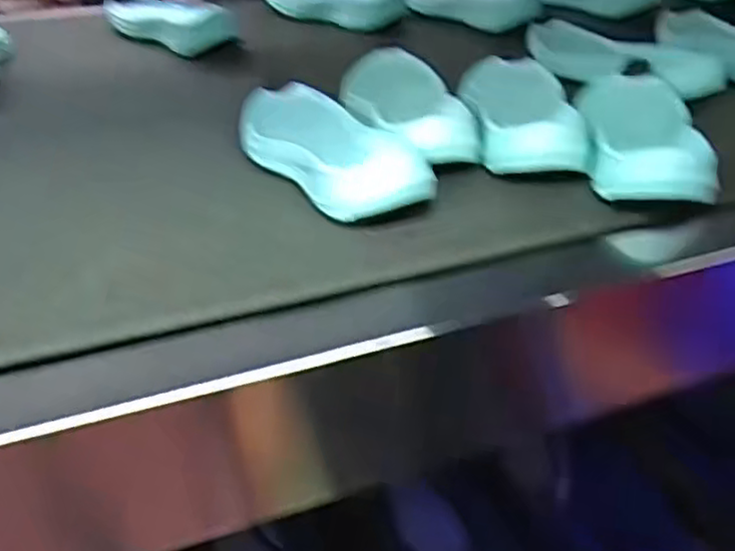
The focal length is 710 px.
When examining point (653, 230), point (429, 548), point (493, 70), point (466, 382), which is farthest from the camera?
point (466, 382)

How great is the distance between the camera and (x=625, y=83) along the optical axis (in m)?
0.586

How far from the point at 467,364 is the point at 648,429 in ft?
0.689

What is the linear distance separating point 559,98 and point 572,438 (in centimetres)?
40.9

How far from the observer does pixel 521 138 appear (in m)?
0.491

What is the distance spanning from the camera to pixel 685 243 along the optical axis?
18.28 inches

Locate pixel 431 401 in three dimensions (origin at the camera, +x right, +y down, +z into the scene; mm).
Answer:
(73, 143, 810)

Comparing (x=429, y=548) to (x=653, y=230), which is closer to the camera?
(x=653, y=230)

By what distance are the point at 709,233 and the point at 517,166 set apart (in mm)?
131

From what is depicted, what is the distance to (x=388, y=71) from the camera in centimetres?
61.3

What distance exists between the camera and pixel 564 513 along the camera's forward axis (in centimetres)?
78.4

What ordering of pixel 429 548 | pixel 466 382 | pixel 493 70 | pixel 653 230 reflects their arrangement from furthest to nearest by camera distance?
1. pixel 466 382
2. pixel 429 548
3. pixel 493 70
4. pixel 653 230

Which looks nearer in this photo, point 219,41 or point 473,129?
point 473,129

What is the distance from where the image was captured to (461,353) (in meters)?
0.825

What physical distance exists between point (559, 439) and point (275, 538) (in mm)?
332

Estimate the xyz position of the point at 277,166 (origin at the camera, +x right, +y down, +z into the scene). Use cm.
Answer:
(-6.3, -7.6, 49.6)

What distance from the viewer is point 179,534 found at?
2.251 ft

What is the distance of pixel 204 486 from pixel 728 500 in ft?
1.831

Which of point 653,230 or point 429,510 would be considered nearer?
point 653,230

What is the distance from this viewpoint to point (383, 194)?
41.9 centimetres

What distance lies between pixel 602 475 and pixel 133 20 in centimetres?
72.2

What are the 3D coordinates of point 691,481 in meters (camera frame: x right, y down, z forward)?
(0.364, 0.231, 0.800)

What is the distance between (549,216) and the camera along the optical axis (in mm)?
447
